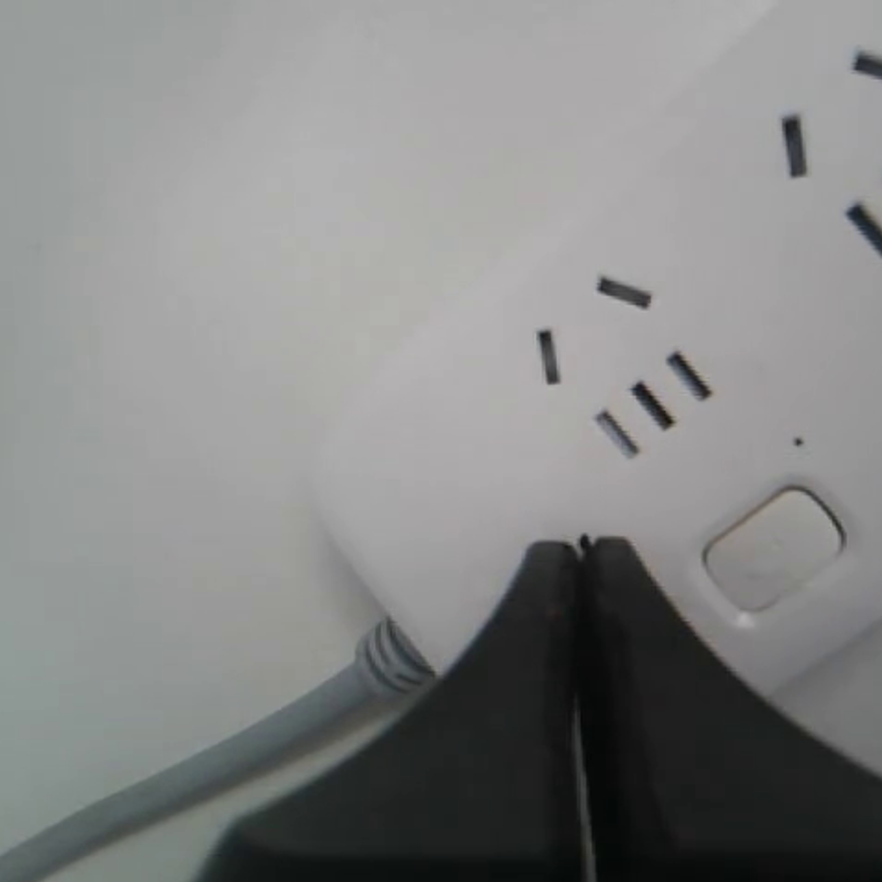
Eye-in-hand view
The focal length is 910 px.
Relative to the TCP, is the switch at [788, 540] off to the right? yes
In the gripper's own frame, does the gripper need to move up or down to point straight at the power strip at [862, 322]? up
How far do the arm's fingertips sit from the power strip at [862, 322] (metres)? 0.054
